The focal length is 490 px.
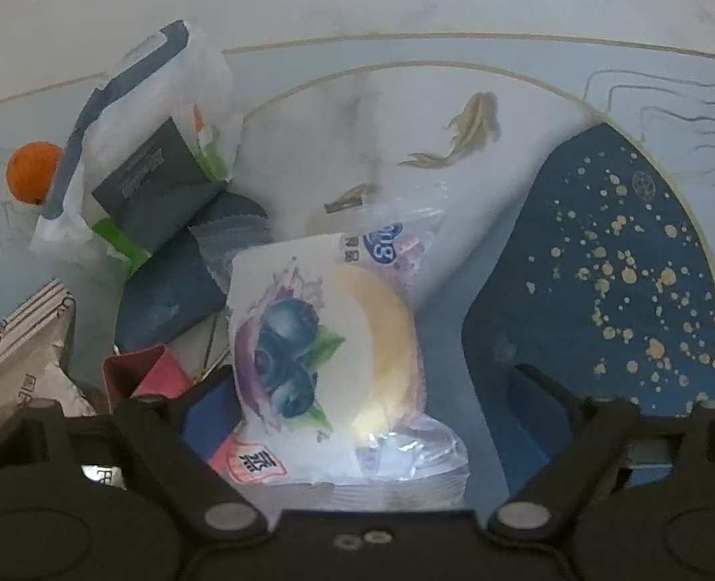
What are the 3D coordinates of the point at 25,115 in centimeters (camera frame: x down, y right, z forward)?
(-11.0, -22.1, 25.8)

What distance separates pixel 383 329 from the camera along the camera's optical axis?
0.113 metres

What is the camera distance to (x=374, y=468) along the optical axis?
0.379 ft

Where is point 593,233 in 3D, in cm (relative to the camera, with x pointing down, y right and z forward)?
(-2.0, 8.6, 16.5)

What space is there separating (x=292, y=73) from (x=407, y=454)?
180mm

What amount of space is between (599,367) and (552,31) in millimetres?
157

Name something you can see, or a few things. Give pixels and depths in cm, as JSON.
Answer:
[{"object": "blueberry bun packet", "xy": [322, 355], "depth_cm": 11.2}]

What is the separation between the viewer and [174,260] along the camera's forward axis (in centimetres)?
19.4

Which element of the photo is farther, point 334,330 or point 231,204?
point 231,204

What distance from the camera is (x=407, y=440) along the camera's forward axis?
4.41 inches

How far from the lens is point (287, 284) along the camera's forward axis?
0.389 feet

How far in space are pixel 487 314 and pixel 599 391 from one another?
4.7 centimetres

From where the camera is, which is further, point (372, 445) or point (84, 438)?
point (372, 445)

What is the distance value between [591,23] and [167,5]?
252mm

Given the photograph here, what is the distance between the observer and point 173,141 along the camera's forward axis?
16.5cm

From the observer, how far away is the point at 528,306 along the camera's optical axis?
0.161 metres

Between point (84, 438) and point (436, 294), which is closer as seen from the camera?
point (84, 438)

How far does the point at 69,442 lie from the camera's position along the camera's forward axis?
0.238 ft
